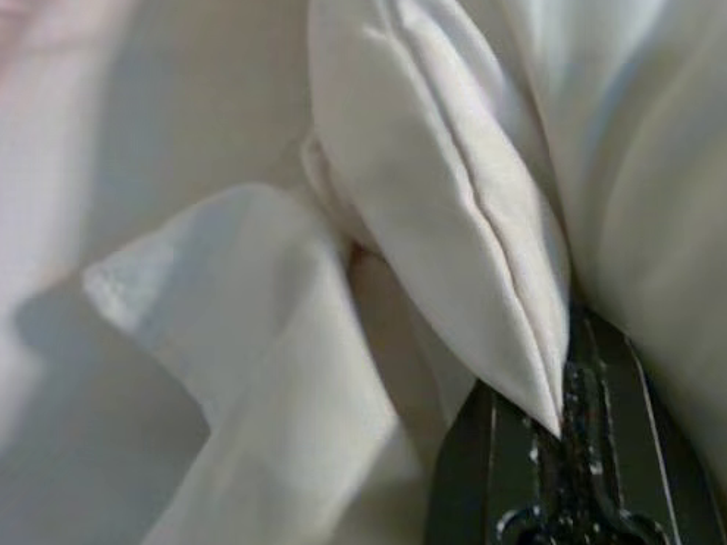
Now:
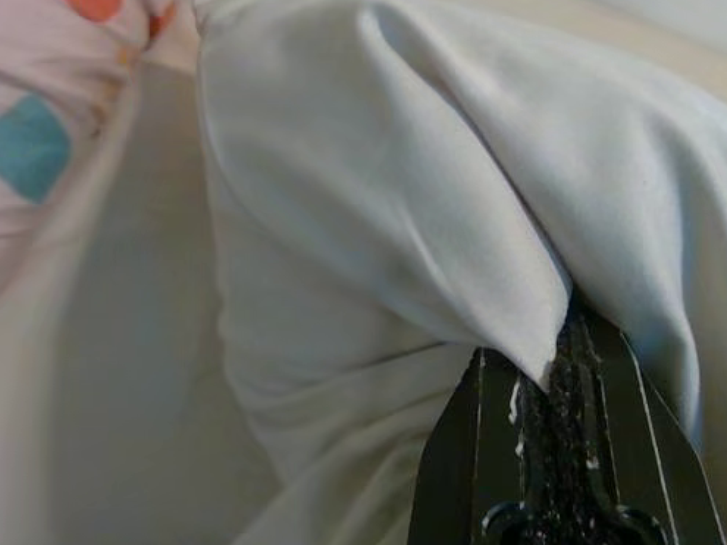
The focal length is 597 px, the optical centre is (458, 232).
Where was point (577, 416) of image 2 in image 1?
on the gripper
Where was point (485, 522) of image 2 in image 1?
on the gripper
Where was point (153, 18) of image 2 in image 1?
out of view
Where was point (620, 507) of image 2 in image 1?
on the gripper
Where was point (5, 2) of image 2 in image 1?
out of view
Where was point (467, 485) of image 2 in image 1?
on the gripper
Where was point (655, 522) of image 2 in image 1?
on the gripper
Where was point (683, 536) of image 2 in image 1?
on the gripper
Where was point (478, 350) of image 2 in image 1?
on the gripper
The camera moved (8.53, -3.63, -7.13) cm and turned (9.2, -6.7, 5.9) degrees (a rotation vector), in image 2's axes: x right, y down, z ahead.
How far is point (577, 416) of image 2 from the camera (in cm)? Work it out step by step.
Match in image 1: it moves with the camera, so can't triangulate
Estimated depth ≈ 7.3 cm
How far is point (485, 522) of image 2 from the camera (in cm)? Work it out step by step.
Match in image 1: it moves with the camera, so can't triangulate
Estimated depth ≈ 6.2 cm
